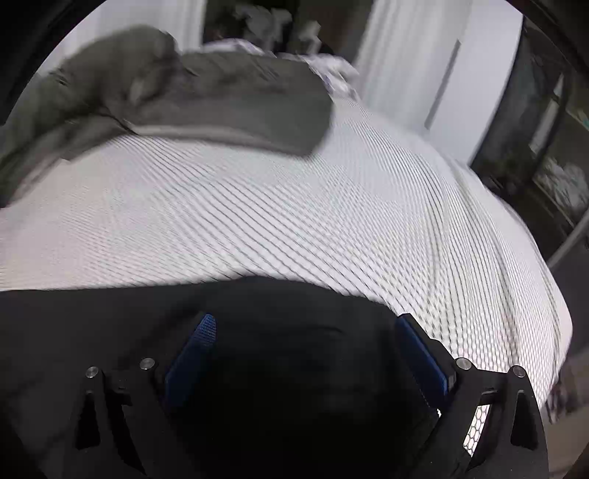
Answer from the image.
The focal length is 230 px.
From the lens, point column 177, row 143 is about 33.8 centimetres away.
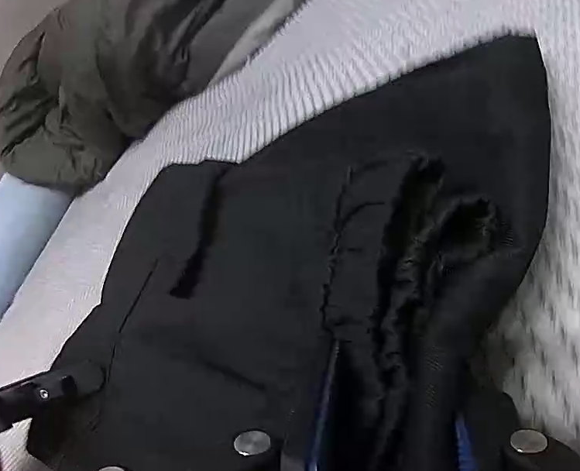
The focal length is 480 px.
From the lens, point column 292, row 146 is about 26.0 centimetres away.
